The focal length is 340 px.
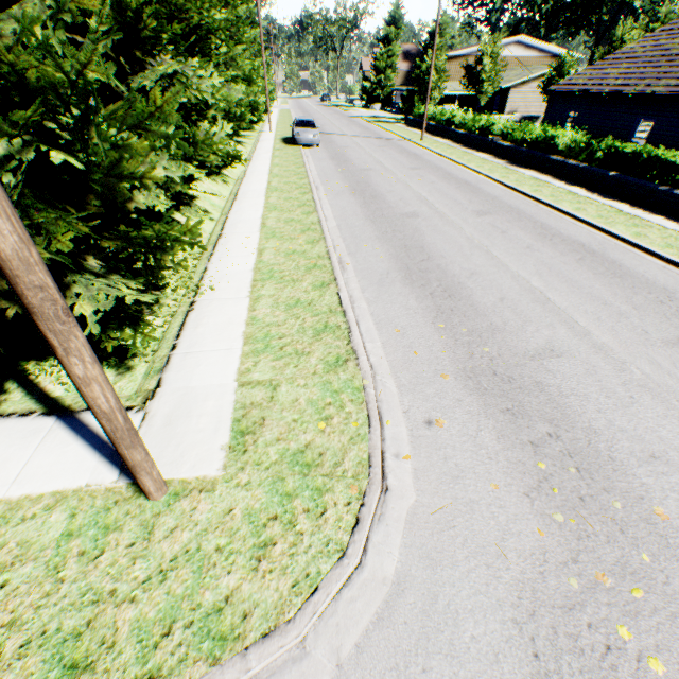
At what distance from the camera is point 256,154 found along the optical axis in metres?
21.5

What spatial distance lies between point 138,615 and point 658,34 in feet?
94.8

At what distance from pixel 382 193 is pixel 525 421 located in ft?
40.1

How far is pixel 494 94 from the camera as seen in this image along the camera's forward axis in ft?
151

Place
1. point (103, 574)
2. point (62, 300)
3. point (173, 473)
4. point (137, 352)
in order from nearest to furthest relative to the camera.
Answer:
point (62, 300) → point (103, 574) → point (173, 473) → point (137, 352)

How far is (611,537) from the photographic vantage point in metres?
3.53

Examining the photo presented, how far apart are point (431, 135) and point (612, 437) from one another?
3243cm

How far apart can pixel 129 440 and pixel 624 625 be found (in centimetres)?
468

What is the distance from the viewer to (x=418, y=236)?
10.5 metres

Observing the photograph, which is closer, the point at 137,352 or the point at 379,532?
the point at 379,532

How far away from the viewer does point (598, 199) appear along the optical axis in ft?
44.5

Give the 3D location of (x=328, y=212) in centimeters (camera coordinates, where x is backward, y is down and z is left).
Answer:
(-1237, -462, 41)

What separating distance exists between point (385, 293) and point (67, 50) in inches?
237

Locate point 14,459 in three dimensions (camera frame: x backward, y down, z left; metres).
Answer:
(-4.11, 1.46, 3.93)

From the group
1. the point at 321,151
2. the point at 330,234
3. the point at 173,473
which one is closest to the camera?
the point at 173,473

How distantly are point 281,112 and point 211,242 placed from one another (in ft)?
168

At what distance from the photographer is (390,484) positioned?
13.0 feet

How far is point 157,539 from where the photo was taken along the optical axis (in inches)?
134

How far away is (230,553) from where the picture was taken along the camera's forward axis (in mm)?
3309

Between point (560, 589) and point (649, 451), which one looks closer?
point (560, 589)

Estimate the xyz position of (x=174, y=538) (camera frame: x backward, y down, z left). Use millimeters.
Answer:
(-3414, 2000, 1659)

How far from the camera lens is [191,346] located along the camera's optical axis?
590cm
